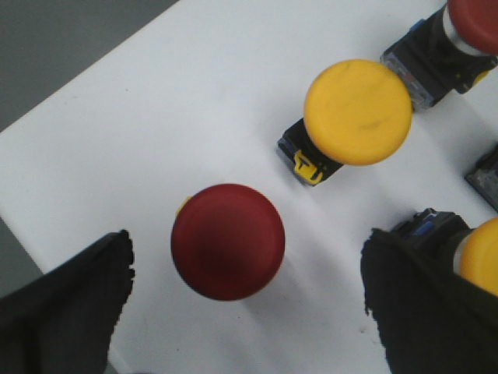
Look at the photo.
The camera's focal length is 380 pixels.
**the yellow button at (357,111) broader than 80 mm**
No

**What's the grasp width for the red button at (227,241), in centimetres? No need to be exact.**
About 4 cm

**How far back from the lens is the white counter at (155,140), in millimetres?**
About 206 mm

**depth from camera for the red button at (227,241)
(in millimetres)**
About 127 mm

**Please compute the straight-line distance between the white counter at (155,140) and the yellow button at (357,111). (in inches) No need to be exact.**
About 4 in

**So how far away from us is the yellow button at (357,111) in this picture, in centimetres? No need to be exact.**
About 13 cm

